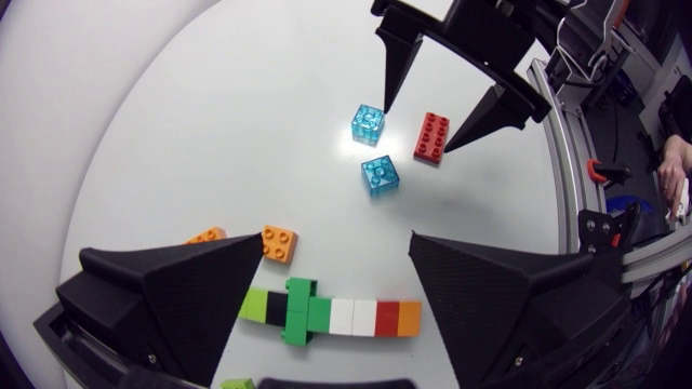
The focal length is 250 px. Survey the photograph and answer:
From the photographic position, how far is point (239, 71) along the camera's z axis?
0.375 meters

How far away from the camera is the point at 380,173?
24.6 cm

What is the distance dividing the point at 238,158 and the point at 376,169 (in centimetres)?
17.4

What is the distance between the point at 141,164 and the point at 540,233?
1.932 ft

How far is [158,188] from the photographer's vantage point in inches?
11.65

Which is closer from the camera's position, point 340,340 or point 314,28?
point 340,340

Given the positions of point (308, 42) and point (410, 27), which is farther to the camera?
point (308, 42)

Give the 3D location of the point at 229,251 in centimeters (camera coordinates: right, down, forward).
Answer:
(-3.8, 2.7, 8.1)

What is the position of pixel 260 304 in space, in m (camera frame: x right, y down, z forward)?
(-0.067, 0.115, 0.192)

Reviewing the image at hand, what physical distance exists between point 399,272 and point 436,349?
0.092 meters

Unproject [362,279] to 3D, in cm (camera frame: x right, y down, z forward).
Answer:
(2.7, 9.9, 22.1)

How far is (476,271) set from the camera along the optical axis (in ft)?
0.200

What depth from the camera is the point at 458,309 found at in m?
0.066

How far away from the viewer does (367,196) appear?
25.7cm

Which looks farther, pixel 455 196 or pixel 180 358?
pixel 455 196

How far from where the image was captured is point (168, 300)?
45 mm

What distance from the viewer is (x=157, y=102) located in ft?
1.270

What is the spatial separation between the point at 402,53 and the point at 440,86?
18.1 cm

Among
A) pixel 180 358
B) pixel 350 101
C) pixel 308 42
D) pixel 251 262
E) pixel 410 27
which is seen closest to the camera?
pixel 180 358

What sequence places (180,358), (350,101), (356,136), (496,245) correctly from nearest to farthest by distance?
(180,358) → (496,245) → (356,136) → (350,101)

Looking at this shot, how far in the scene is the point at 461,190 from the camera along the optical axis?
0.805ft

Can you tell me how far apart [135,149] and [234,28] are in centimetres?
34.2

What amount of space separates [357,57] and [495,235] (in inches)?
12.39
